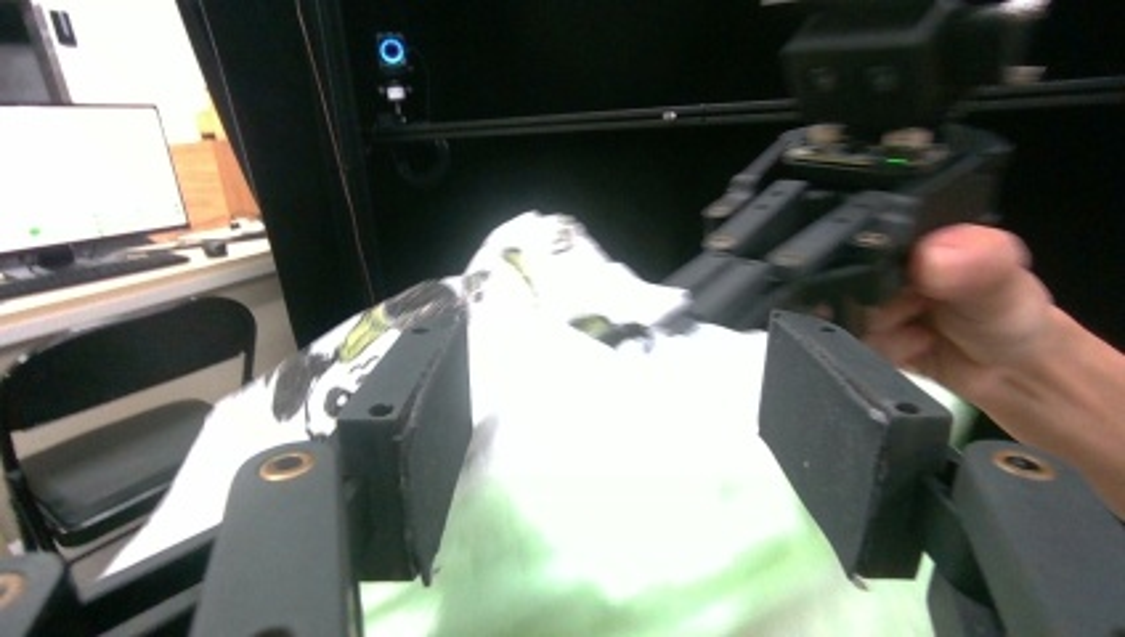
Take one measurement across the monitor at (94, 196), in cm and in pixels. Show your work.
Actual size ≈ 36.4 cm
Endpoints: (94, 107), (94, 248)
Size in pixels = 248 - 107 = 141 px
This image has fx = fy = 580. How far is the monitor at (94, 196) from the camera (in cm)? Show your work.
Depth = focal length × actual size / size in pixels = 580 × 36.4 / 141 = 149.7 cm
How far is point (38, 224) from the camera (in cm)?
141.0
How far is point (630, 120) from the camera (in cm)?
120.7
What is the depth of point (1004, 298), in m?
0.195
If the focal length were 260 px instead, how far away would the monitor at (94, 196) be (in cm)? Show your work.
Depth = focal length × actual size / size in pixels = 260 × 36.4 / 141 = 67.1 cm
